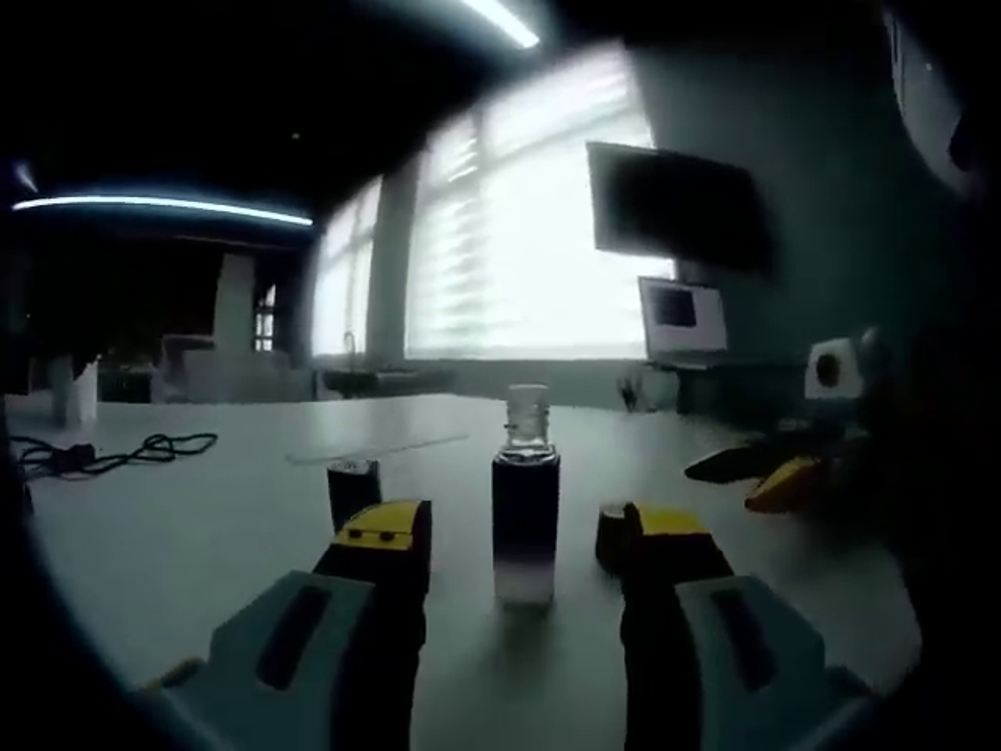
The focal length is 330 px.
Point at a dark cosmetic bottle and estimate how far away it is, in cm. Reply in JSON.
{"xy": [526, 504], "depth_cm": 13.5}
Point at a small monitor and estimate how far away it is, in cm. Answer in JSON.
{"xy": [684, 318], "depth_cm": 88.7}
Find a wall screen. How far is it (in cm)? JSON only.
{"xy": [676, 204], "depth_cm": 81.3}
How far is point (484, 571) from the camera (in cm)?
18.5
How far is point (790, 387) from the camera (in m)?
0.782
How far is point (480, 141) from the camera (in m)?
1.847
